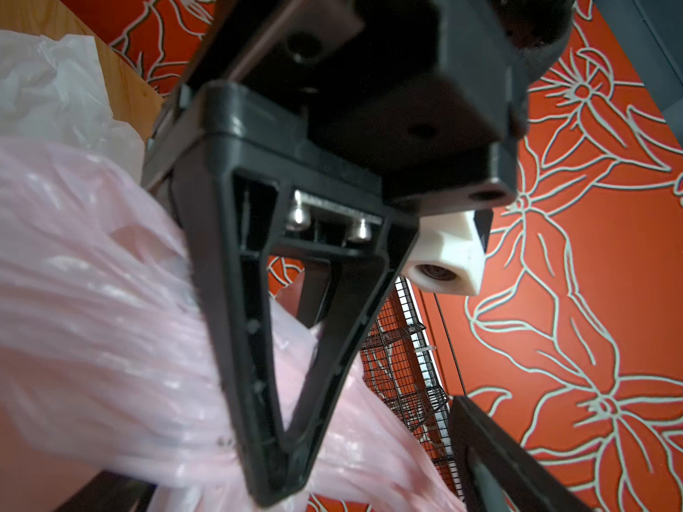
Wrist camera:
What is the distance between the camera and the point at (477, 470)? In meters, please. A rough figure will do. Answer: 0.09 meters
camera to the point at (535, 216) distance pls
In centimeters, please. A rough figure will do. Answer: 58 centimeters
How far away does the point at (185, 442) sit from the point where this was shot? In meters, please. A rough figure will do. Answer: 0.06 meters
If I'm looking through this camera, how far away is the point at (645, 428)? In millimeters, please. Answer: 506 millimeters
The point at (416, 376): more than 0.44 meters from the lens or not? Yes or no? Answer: yes
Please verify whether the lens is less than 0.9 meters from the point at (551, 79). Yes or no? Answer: yes
